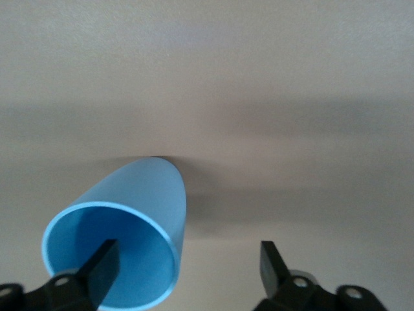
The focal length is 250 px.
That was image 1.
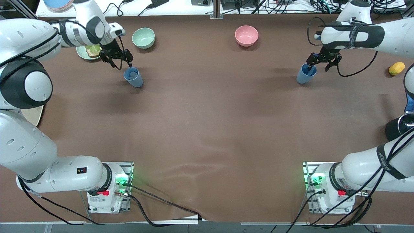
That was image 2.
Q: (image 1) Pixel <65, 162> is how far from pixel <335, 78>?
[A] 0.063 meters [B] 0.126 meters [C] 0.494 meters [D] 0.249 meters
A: [D] 0.249 meters
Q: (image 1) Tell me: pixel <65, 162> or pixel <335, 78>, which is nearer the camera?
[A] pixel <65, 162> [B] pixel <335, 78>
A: [B] pixel <335, 78>
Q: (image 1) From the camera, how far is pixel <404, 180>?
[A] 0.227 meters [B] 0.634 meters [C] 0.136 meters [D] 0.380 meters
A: [A] 0.227 meters
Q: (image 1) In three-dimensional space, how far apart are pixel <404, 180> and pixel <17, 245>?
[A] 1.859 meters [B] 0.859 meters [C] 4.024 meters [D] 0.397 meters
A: [D] 0.397 meters
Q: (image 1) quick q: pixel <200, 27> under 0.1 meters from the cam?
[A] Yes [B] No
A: [B] No
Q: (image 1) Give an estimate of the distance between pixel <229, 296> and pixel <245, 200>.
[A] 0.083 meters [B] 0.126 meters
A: [B] 0.126 meters
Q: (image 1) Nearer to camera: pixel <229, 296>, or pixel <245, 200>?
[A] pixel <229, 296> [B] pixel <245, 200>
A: [B] pixel <245, 200>
